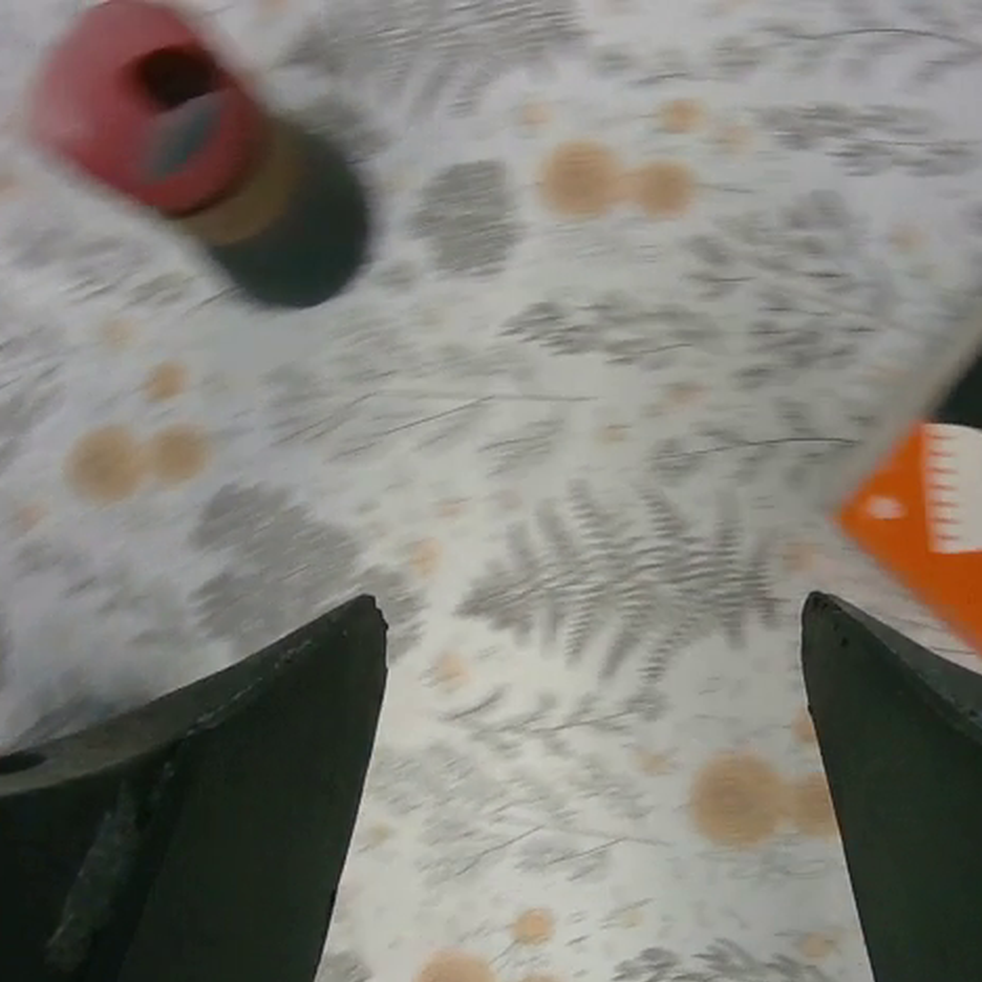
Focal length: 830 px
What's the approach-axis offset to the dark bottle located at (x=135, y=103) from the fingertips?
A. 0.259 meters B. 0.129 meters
A
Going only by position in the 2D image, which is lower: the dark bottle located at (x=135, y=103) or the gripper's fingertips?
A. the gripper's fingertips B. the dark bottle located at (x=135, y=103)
A
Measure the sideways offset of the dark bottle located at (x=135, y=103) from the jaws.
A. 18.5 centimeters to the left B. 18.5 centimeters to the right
A
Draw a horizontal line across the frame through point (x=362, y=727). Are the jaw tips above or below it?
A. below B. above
B
